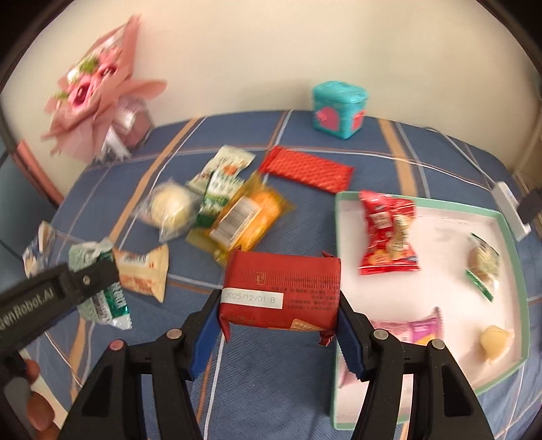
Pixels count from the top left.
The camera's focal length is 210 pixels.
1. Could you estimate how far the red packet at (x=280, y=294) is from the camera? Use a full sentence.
The estimated depth of the red packet at (x=280, y=294) from the camera is 99 mm.
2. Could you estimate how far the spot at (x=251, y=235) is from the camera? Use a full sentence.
The estimated depth of the spot at (x=251, y=235) from the camera is 190 mm.
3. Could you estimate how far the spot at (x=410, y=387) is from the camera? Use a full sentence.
The estimated depth of the spot at (x=410, y=387) from the camera is 128 mm.
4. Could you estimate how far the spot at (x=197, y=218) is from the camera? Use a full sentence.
The estimated depth of the spot at (x=197, y=218) from the camera is 213 mm.
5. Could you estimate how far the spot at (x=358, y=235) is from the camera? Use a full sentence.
The estimated depth of the spot at (x=358, y=235) from the camera is 217 mm.
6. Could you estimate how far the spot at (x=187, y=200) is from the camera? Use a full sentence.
The estimated depth of the spot at (x=187, y=200) from the camera is 230 mm.
